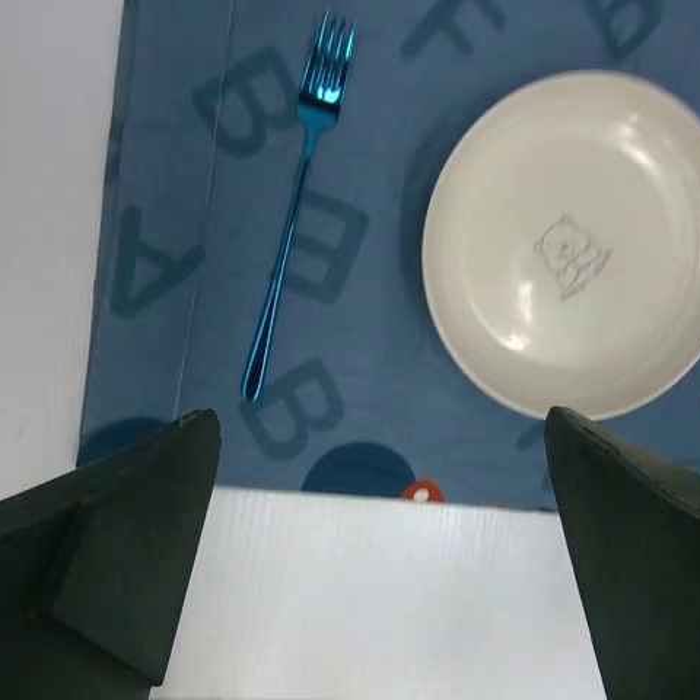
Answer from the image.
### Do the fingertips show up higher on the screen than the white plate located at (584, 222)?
no

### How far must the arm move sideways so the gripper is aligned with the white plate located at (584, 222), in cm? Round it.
right: 12 cm

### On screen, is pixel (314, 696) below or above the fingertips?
below

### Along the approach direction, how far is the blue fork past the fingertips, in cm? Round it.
23 cm

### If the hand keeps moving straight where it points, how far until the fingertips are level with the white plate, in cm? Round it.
20 cm

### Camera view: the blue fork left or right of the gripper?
left

